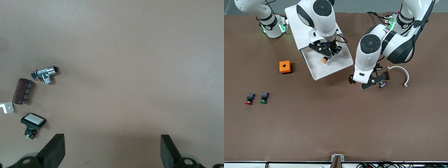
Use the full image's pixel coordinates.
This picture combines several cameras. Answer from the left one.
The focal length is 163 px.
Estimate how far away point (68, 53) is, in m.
0.398
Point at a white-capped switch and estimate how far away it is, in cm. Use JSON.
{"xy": [33, 120], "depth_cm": 40.4}
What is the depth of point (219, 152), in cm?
41.3
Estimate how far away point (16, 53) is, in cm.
40.7
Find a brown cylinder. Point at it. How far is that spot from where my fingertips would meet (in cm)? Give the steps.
Where the fingertips would meet: at (112, 143), depth ≈ 16.4 cm
Brown cylinder: at (22, 91), depth ≈ 39.5 cm
Ahead = object depth − fingertip depth = 39.5 − 16.4 = 23.1 cm
Right of the fingertips ≈ -23.5 cm
Down from the fingertips ≈ -3.8 cm
Total distance = √(ahead² + right² + down²) = √(23.1² + (-23.5)² + (-3.8)²) = 33.2 cm
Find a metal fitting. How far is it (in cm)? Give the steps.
Location: (46, 74)
Opposite edges: (33, 79), (55, 73)
Size in the image = √((55 − 33)² + (79 − 73)²) = 23 px
Actual size ≈ 5.4 cm
Depth = focal length × actual size ÷ size in the image = 163 × 5.4 ÷ 23 = 38.3 cm
